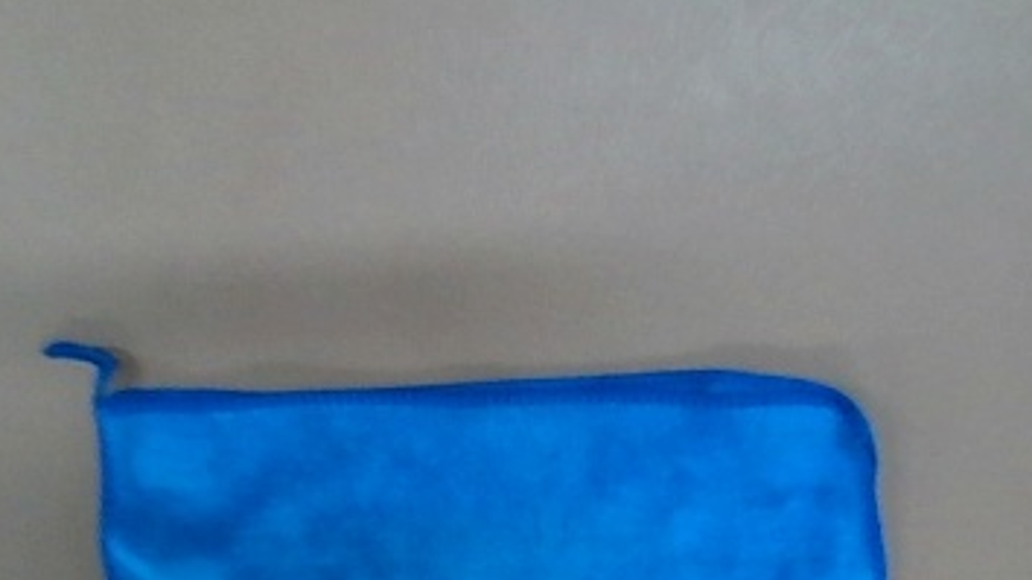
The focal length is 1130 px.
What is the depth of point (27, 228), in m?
0.402
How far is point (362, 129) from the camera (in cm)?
39.3
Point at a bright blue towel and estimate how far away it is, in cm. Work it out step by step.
Location: (575, 563)
Opposite edges: (104, 547), (885, 566)
Span in pixels = √((885 − 104)² + (566 − 547)²) = 781 px
True span ≈ 29.6 cm
Distance from the camera = focal length × true span / span in pixels = 1130 × 29.6 / 781 = 42.8 cm
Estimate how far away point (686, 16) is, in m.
0.383
